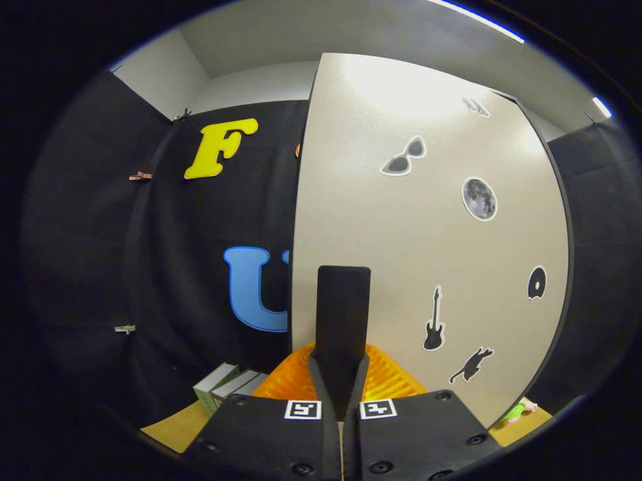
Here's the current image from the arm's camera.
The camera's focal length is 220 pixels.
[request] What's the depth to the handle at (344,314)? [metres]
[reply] That's 0.112 m.
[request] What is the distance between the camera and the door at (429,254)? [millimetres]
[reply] Roughly 147 mm.
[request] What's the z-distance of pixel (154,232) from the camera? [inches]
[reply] Its depth is about 29.1 in.
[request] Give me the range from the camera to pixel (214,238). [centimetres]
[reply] I'd estimate 72.3 cm.
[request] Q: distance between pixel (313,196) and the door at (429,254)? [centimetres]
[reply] Estimated: 10.1 cm.
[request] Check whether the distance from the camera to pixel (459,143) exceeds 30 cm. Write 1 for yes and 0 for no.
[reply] 0
